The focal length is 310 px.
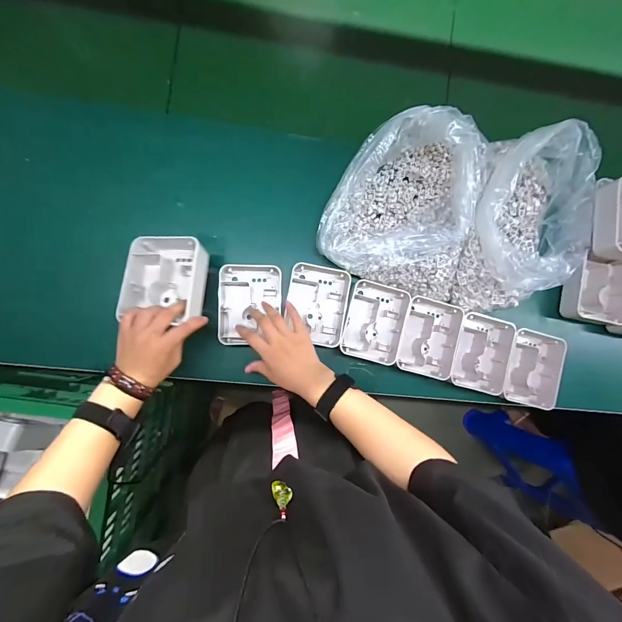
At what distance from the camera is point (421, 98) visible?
98.7 cm

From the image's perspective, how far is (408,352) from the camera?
1.800 ft

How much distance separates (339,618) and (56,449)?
323 mm

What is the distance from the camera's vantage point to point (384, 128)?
18.33 inches

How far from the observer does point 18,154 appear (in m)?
0.510

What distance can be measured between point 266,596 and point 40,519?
0.231 metres

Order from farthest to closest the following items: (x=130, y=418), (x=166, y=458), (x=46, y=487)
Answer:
(x=166, y=458), (x=130, y=418), (x=46, y=487)

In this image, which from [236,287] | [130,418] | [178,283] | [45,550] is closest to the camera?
[45,550]

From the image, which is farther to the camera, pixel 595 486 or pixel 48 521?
pixel 595 486

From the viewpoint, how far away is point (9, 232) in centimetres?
51.5

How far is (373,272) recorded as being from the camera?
1.710 ft

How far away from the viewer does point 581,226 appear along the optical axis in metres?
0.538

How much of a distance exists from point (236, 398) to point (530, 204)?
1.045m

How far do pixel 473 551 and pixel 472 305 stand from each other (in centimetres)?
40.3

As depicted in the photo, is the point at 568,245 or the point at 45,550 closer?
the point at 45,550

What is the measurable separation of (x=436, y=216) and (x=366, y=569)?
49.9cm

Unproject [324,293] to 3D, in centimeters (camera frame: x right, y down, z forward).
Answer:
(2.3, -3.1, 54.3)

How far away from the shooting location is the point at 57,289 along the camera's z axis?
593 mm

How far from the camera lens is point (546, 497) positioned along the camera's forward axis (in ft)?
3.905

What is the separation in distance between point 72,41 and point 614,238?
111.2 centimetres

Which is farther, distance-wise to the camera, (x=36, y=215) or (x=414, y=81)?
(x=414, y=81)

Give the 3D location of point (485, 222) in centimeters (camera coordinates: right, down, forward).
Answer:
(27.5, -13.9, 48.9)

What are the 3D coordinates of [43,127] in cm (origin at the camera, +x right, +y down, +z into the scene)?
(-47.5, -32.6, 55.2)
